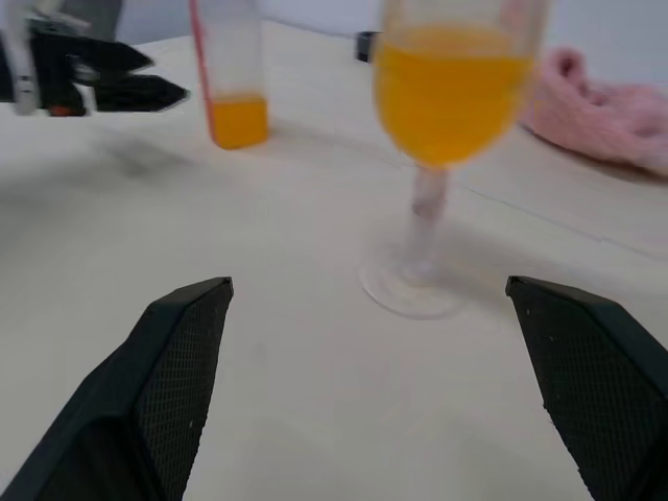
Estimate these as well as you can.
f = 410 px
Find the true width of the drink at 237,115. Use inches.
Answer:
About 2.2 in.
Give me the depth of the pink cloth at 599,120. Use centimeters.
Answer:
About 35.2 cm.
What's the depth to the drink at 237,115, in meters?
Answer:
About 0.378 m.
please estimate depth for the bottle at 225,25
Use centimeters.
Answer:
About 31.7 cm.
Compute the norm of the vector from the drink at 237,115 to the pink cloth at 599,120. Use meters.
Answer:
About 0.322 m.
